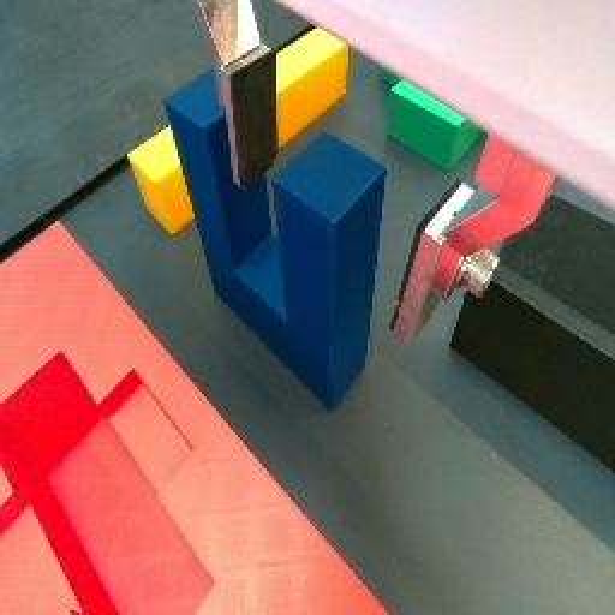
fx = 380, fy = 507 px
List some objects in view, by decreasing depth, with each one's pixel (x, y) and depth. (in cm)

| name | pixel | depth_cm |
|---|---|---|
| green block | [385, 75] | 36.1 |
| yellow block | [311, 73] | 31.2 |
| green block | [419, 121] | 29.2 |
| yellow block | [154, 164] | 25.5 |
| red mat | [114, 460] | 18.5 |
| black box | [544, 327] | 16.7 |
| blue U-shaped block | [306, 289] | 15.7 |

